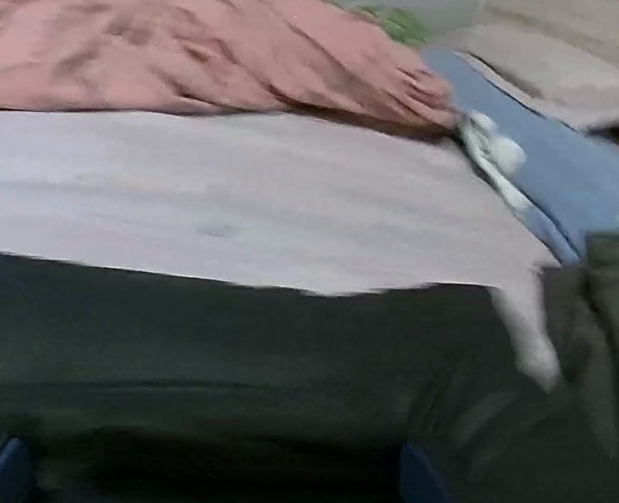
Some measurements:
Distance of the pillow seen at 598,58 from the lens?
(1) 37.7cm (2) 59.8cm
2

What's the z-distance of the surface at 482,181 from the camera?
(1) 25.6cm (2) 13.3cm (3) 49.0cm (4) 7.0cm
3

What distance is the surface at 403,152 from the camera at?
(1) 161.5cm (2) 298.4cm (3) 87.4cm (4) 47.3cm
4

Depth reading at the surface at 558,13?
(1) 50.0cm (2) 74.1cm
2

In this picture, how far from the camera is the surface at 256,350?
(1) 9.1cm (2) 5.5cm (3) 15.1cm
3

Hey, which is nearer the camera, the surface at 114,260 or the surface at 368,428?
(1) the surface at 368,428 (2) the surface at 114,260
1

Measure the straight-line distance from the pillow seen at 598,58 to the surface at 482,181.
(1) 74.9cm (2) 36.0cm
2

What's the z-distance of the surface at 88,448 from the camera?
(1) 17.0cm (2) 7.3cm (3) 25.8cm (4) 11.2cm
4

